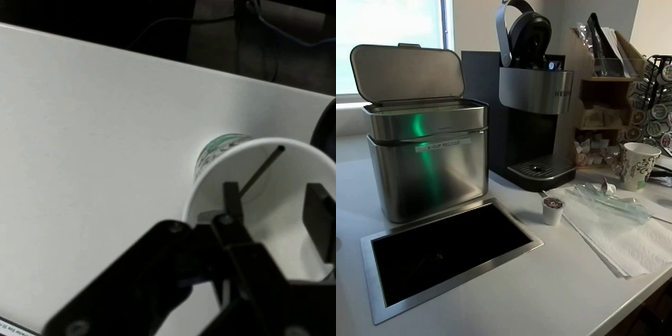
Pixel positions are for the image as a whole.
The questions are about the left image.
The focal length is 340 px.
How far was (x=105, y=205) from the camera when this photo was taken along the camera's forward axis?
28.4cm

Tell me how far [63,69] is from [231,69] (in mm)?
906

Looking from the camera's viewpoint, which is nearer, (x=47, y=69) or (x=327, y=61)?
(x=47, y=69)

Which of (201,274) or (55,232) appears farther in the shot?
(55,232)

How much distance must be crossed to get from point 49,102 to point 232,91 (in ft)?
0.446

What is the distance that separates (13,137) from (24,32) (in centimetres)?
7.5

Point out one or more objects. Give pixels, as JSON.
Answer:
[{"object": "upright patterned cup", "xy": [308, 173]}, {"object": "dark stirrer", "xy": [261, 171]}]

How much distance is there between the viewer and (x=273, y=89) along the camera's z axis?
260 millimetres

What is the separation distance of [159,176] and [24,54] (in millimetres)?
130

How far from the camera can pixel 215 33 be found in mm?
1058

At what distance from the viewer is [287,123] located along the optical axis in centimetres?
26.7

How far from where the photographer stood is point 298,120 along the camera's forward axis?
10.47 inches

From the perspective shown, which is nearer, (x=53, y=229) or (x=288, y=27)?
(x=53, y=229)

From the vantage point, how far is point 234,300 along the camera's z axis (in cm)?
8.8

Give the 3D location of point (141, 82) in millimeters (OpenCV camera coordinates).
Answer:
(-19, -64, 260)

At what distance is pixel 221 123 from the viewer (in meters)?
0.267

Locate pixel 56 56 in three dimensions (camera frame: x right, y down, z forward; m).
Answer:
(-0.078, -0.079, 0.256)

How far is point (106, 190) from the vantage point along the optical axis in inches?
11.05
